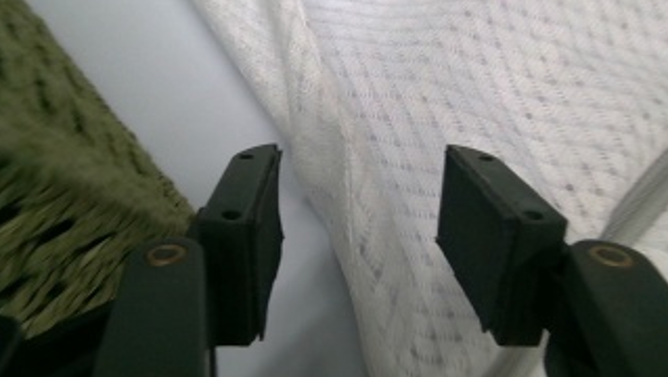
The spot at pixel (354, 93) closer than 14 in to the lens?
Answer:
Yes
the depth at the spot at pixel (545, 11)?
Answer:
150 mm
